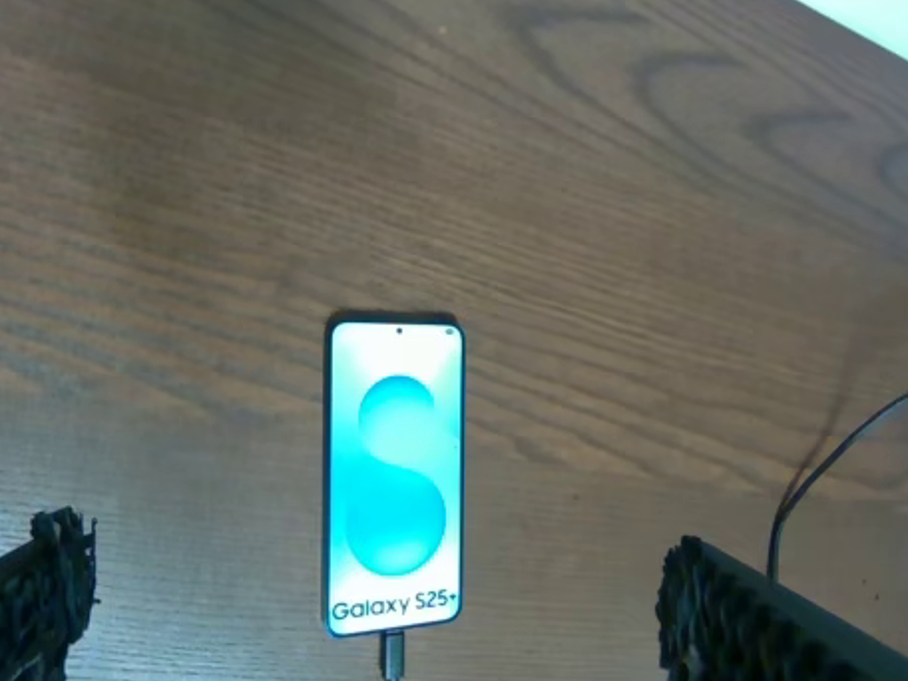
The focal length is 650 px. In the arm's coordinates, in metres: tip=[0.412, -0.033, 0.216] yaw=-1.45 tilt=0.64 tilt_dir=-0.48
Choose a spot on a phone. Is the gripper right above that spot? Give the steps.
Phone: at (395, 351)
Going straight down, the gripper lands at: (187, 446)
Error right in the picture ≈ 0.100 m
Error up in the picture ≈ 0.047 m
Picture right, in the arm's axes = (cos(yaw), sin(yaw)) = (cos(-1.45), sin(-1.45)) = (0.121, -0.993)
Picture up, in the arm's axes = (-sin(yaw), cos(yaw)) = (0.993, 0.121)
Move = error right * picture right + error up * picture up = 0.100 * (0.121, -0.993) + 0.047 * (0.993, 0.121) = (0.059, -0.094) m
Goal = tip + move = (0.412, -0.033) + (0.059, -0.094) = (0.471, -0.127) m
Distance to move = sqrt(0.059^2 + (-0.094)^2) = 0.111 m
Lined up (within 0.02 m)? 0.111 >= 0.02, so no
